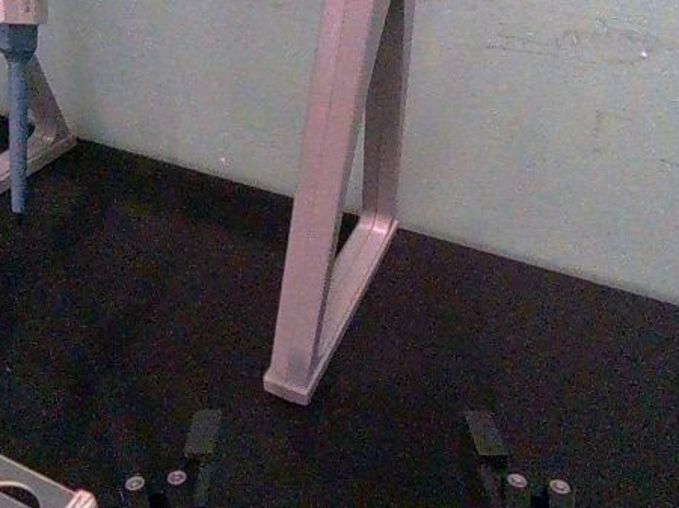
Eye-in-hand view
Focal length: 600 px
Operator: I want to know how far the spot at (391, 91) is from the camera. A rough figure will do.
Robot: ~32 cm.
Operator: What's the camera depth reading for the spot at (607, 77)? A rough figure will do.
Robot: ~34 cm.
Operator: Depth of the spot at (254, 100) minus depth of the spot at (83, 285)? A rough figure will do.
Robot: ~6 cm.
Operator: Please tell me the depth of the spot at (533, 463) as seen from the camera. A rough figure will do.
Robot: ~30 cm.
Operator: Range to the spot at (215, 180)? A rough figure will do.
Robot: ~46 cm.
